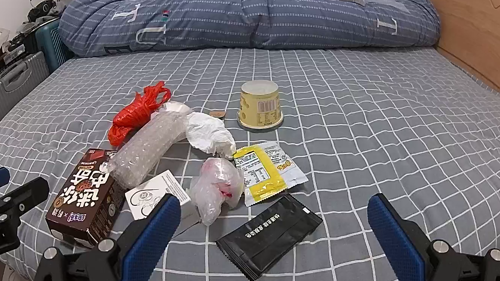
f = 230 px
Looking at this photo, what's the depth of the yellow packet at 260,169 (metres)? It's roughly 0.323 metres from the lens.
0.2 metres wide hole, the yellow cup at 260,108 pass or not yes
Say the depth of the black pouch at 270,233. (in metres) The depth is 0.251 metres.
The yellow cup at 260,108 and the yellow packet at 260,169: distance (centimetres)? I'd say 11.6 centimetres.
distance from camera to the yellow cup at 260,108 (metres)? 0.395 metres from the camera.
